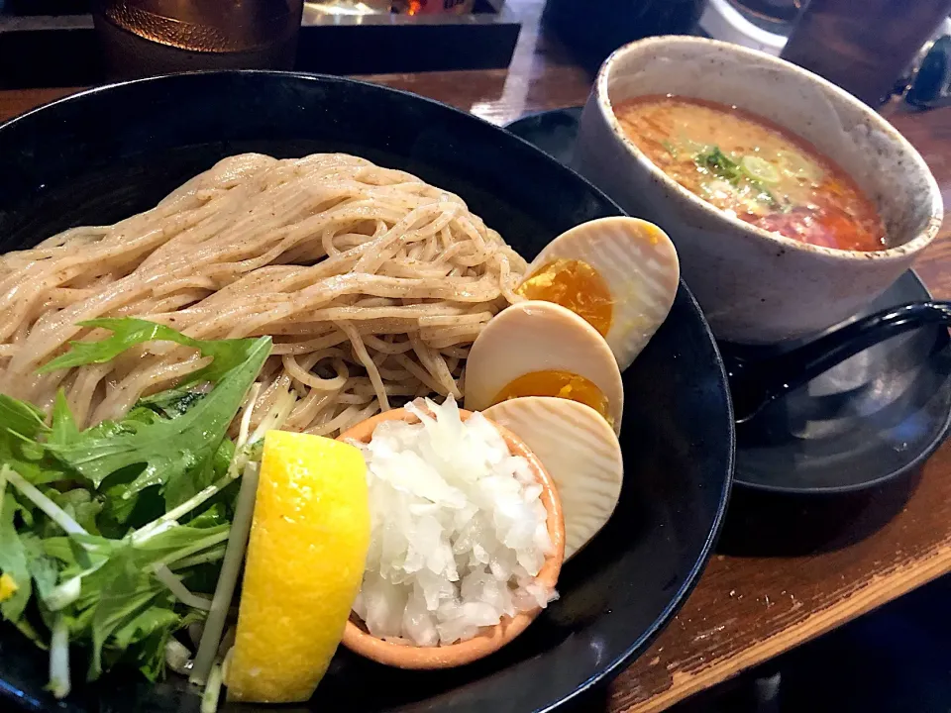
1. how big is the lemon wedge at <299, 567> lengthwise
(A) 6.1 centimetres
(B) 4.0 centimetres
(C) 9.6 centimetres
(A) 6.1 centimetres
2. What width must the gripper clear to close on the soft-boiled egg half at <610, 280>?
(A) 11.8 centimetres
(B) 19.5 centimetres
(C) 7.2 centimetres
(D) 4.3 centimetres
(D) 4.3 centimetres
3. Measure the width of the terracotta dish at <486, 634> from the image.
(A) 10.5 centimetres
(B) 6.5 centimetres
(B) 6.5 centimetres
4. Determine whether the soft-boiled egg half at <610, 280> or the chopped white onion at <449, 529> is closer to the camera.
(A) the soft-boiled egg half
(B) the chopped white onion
(B) the chopped white onion
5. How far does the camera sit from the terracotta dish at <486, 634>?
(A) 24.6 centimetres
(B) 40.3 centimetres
(A) 24.6 centimetres
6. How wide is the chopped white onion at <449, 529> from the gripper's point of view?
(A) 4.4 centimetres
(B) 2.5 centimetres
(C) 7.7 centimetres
(A) 4.4 centimetres
